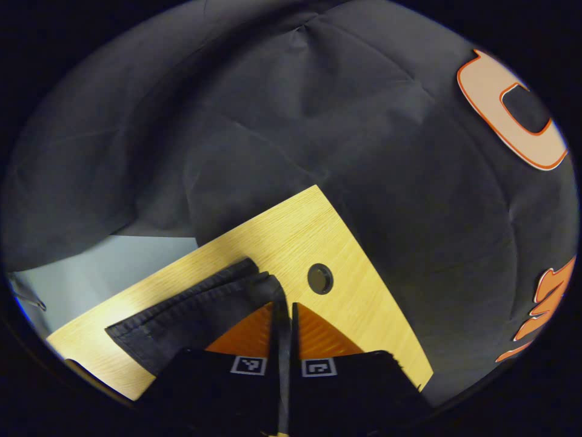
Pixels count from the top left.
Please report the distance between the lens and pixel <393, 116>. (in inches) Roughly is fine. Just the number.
12

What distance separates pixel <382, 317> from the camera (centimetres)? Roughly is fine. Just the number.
35

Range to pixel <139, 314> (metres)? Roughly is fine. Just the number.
0.13

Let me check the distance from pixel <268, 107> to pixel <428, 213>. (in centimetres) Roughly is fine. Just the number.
45

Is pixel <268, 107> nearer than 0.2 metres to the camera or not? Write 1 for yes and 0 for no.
0

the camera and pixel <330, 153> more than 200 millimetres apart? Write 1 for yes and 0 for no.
1

